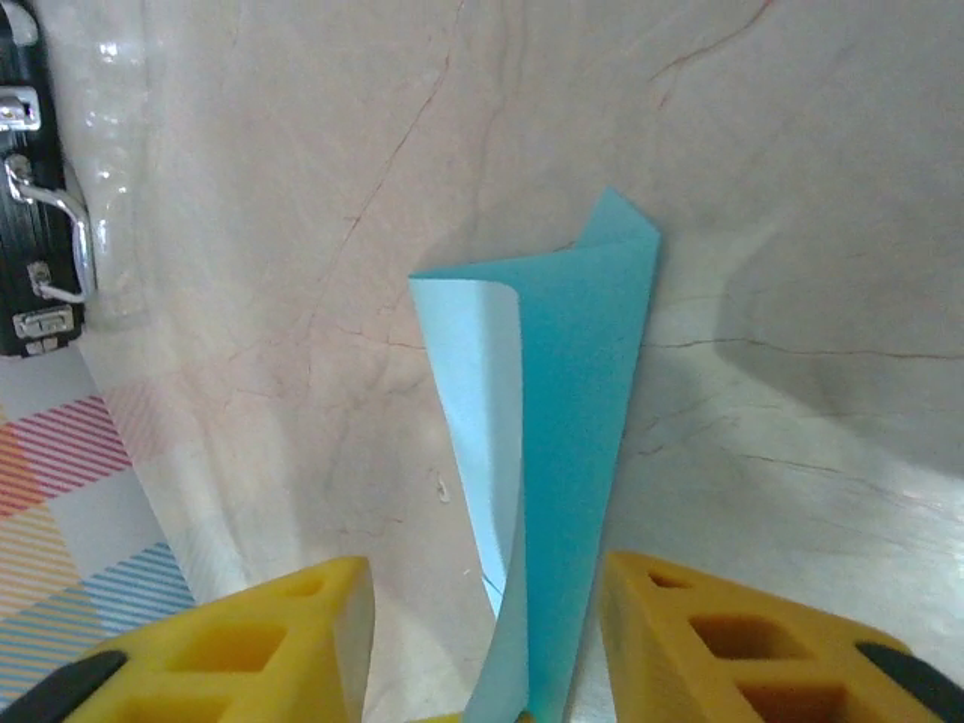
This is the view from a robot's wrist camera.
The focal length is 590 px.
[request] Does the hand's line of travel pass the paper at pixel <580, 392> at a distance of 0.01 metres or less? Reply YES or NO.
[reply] NO
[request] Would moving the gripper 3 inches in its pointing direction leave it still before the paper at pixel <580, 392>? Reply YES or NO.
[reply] NO
